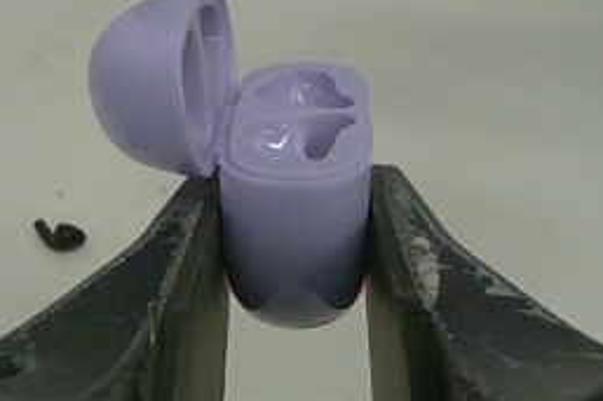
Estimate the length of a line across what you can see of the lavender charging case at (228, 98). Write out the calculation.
True size ≈ 4.6 cm
Opposite edges: (151, 0), (362, 267)
Size in pixels = sqrt((362 - 151)^2 + (267 - 0)^2) = 340 px
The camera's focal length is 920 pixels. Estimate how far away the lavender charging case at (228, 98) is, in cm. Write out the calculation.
Depth = focal length * true size / size in pixels = 920 * 4.6 / 340 = 12.4 cm
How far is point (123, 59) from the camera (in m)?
0.118
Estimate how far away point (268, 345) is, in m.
0.408
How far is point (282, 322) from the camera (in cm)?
12.2
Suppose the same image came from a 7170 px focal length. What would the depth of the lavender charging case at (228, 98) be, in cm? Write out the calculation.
Depth = focal length * true size / size in pixels = 7170 * 4.6 / 340 = 97.0 cm
